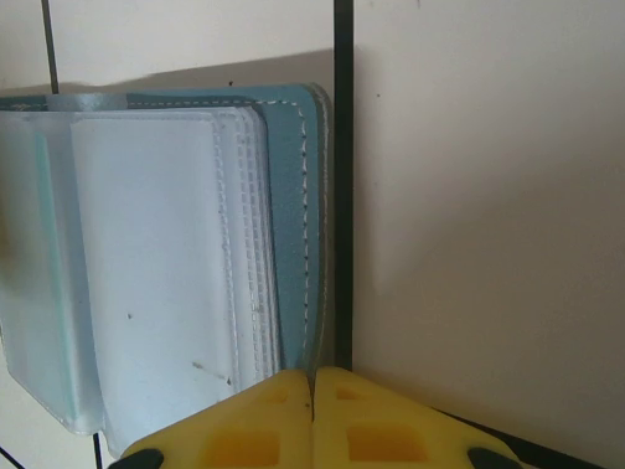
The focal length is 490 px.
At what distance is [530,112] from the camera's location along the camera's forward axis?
67mm

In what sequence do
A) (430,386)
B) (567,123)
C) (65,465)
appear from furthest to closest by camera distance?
(65,465) > (430,386) > (567,123)

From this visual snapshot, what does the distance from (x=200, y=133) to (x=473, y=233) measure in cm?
4.9

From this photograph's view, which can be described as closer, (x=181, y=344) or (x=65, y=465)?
(x=181, y=344)

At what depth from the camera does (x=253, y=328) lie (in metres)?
0.09

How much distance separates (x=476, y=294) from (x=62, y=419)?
13.2cm

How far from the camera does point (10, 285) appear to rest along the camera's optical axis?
15.8cm

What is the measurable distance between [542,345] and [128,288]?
0.284 ft

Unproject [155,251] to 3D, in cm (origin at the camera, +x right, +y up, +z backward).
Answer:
(-3.3, -0.3, -10.3)

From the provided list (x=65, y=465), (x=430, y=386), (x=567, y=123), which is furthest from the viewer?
(x=65, y=465)

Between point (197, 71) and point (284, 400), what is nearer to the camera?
point (284, 400)

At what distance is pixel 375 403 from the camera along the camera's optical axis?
0.08 m

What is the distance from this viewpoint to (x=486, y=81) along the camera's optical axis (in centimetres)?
7.0

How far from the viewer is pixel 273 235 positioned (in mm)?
85

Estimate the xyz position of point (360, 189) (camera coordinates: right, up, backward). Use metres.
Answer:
(0.008, 0.008, -0.086)

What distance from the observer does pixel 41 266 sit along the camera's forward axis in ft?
0.45

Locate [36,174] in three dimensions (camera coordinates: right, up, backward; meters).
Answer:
(-0.071, 0.015, -0.123)

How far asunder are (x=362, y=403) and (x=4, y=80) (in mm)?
156

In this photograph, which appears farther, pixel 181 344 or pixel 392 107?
pixel 181 344

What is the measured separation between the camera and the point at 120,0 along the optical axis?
114 millimetres

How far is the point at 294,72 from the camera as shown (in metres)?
0.09

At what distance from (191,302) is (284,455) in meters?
0.04
